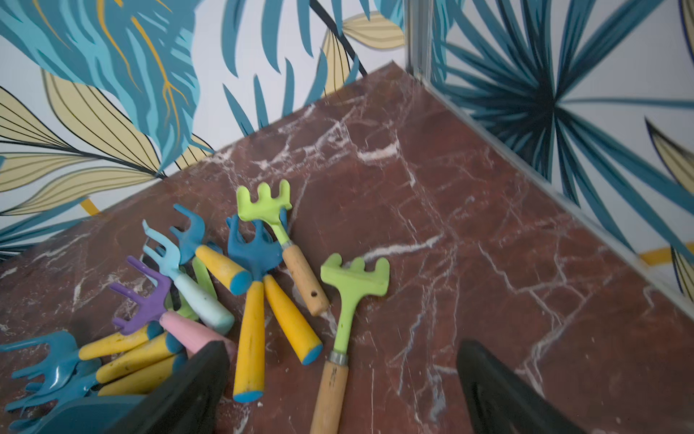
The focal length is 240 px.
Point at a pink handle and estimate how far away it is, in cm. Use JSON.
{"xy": [193, 335], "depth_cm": 25.6}
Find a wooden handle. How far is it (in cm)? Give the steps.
Pixel: (314, 297)
Opposite edges: (288, 247), (322, 313)
Size in the image = √((322 - 288)² + (313 - 247)²) = 74 px
True size ≈ 8.2 cm
Distance = focal length · true size / size in the image = 240 · 8.2 / 74 = 26.6 cm
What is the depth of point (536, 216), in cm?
26.9
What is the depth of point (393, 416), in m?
0.217
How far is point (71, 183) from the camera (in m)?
0.427
